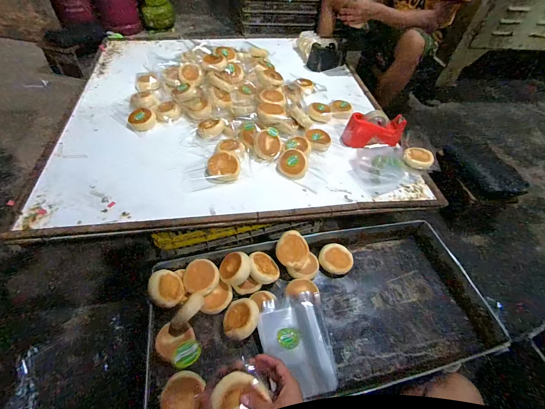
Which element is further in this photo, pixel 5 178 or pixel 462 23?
pixel 462 23

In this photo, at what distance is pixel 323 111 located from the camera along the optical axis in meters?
1.079

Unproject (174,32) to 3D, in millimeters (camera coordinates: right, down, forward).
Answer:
(-870, -1516, 2389)

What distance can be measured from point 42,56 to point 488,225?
2.707 meters

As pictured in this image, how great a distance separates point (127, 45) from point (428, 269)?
1.651 m

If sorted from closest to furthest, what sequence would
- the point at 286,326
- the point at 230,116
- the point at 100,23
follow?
the point at 286,326, the point at 230,116, the point at 100,23

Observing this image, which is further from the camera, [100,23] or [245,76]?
[100,23]

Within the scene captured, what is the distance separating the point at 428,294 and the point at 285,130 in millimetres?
669

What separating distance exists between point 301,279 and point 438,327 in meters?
0.378

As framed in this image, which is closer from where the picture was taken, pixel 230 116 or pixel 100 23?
pixel 230 116

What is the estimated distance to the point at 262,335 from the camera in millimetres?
661

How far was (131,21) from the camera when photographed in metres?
2.127

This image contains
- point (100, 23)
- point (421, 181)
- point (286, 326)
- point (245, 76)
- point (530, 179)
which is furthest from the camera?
point (100, 23)

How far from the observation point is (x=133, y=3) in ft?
6.857

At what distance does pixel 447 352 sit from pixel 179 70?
127.4 cm

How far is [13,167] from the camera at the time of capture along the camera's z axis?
126.8 cm

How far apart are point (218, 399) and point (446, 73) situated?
6.654ft

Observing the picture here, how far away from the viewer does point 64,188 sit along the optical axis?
2.542 feet

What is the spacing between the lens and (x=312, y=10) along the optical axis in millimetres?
2301

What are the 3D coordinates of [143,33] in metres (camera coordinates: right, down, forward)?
(-1.074, -1.413, 2.236)

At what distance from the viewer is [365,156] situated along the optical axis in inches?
38.51

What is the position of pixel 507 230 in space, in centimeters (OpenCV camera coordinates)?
(90.5, 9.8, 108.2)

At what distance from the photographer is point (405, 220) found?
0.883 meters
